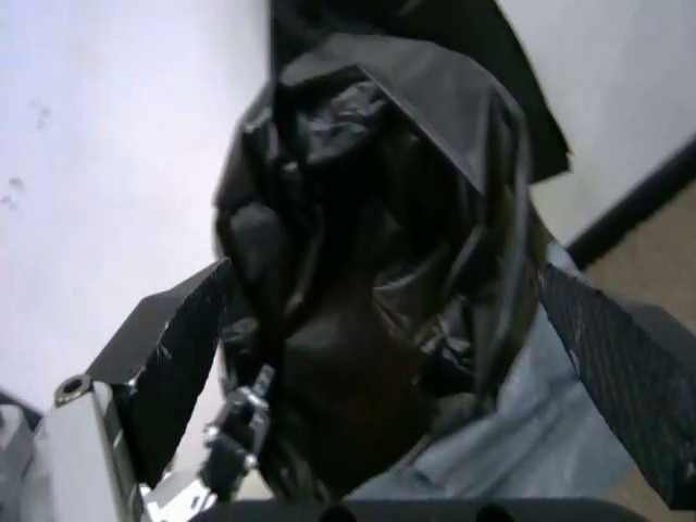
Prompt: Give me the depth of the surface at (82, 334). (Unit: centimeters)
Response: 64

Prompt: What distance is the surface at (207, 165) from the camera at (centimeters)?
Response: 50

Prompt: What distance separates the surface at (200, 204) from the camera (centimeters)?
Response: 53

Prompt: How far off is the surface at (211, 76) from whoever took this picture (centimeters)?
Response: 45

Prompt: I'm wondering how far the surface at (597, 24) is from the surface at (207, 165). (Unit: centimeters)
Response: 53

Prompt: Depth estimate for the surface at (597, 24), please. (Unit: centimeters)
Response: 43

Prompt: Please report the distance between the lens and the surface at (662, 60). (Unit: centimeters)
Response: 45

Prompt: Compute the depth of the surface at (39, 99) in camera coordinates. (Unit: centimeters)
Response: 46

